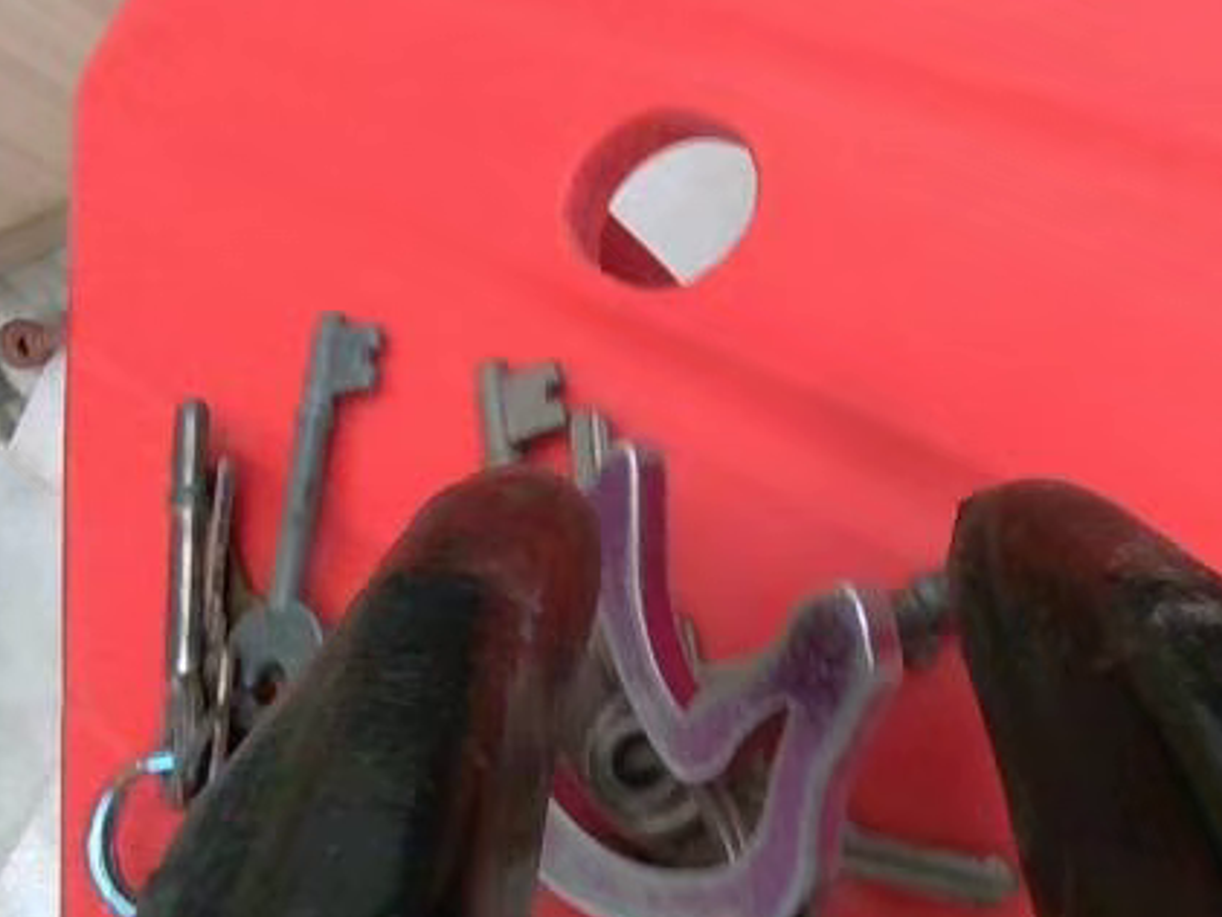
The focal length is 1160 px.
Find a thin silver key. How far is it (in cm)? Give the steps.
Pixel: (280, 636)
Edge pixels: (260, 693), (362, 323)
Size in pixels = sqrt((362 - 260)^2 + (693 - 323)^2) = 384 px
True size: about 5.6 cm
Depth = focal length * true size / size in pixels = 1160 * 5.6 / 384 = 16.9 cm
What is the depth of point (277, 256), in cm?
19.9
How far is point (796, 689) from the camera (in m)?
0.115
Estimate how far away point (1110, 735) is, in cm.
6.9
